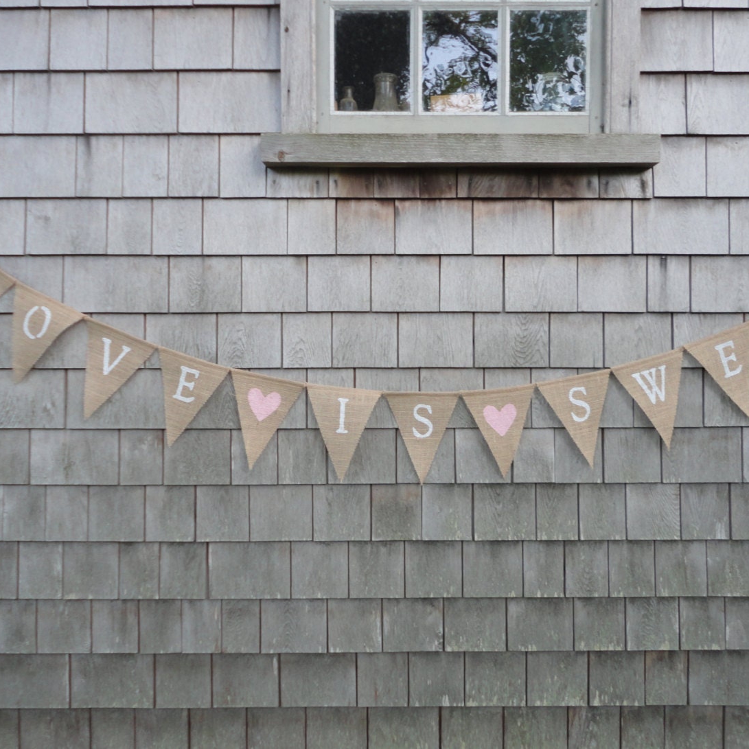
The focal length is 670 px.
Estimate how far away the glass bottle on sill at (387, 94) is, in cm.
216.6
